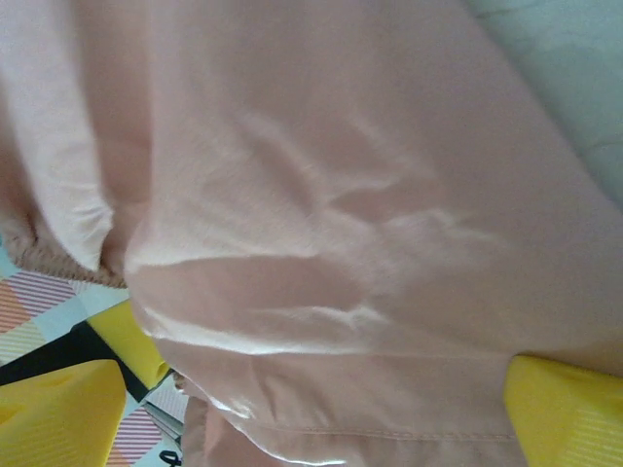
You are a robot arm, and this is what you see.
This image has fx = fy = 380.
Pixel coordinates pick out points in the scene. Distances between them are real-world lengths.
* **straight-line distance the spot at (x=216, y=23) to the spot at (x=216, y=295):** 8.2 centimetres
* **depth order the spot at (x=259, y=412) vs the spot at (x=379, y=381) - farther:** the spot at (x=259, y=412)
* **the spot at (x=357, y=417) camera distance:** 12.5 centimetres
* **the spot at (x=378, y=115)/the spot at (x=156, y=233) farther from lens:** the spot at (x=156, y=233)
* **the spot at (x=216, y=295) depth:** 13.0 centimetres
